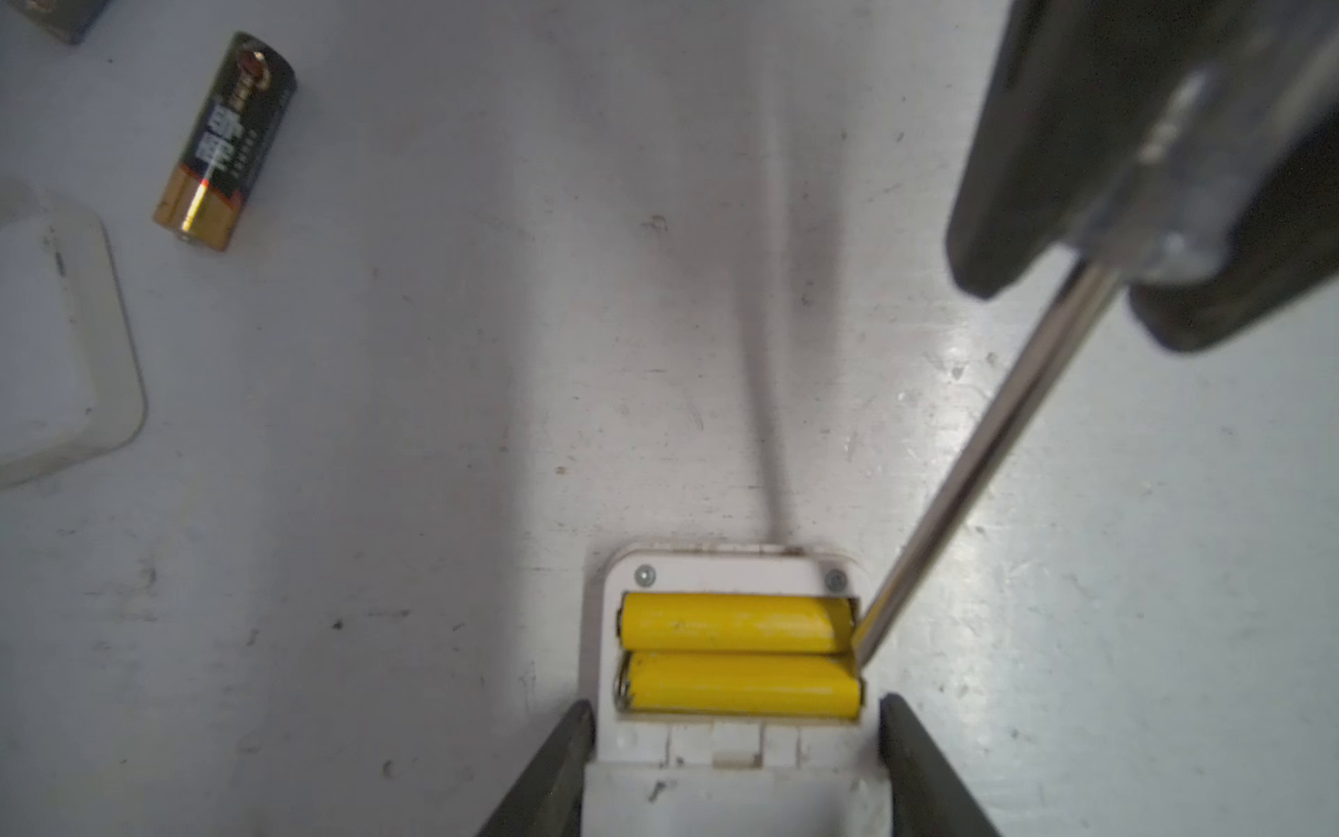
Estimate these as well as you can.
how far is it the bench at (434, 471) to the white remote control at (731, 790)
Just about 8.3 cm.

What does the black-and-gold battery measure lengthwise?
4.3 cm.

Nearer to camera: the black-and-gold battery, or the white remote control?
The white remote control is closest.

